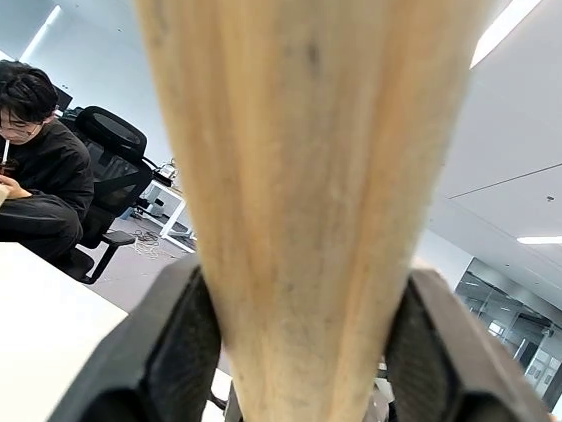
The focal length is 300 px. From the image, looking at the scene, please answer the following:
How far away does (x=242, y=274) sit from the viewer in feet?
0.21

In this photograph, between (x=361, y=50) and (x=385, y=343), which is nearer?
(x=361, y=50)

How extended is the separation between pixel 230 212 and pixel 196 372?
0.04 metres

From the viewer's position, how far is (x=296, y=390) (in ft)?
0.26

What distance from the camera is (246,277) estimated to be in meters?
0.06

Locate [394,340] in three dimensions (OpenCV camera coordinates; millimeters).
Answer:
(27, 31, 71)

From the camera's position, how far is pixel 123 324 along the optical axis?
6.1 cm

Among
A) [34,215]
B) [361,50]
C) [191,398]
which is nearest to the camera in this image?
[361,50]

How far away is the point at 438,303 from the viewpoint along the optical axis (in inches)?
2.38

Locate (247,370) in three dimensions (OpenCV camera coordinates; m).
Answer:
(-0.009, 0.043, 0.081)

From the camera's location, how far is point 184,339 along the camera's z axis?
2.45 inches

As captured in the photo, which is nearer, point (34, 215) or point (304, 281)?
point (304, 281)

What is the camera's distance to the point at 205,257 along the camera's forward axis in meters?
0.07

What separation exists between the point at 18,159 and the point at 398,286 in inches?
53.17

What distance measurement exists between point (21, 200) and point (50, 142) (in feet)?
0.80

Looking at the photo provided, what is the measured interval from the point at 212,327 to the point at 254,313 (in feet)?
0.04

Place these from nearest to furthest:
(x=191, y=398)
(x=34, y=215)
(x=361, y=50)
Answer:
(x=361, y=50)
(x=191, y=398)
(x=34, y=215)

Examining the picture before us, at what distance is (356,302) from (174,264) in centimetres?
4.6

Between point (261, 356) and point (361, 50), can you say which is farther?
point (261, 356)

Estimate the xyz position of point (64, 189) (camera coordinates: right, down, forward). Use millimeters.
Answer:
(-780, -76, 1133)

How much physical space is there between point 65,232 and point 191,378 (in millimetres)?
1205

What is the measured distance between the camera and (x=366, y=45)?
0.138ft

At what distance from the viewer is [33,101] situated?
0.96 m
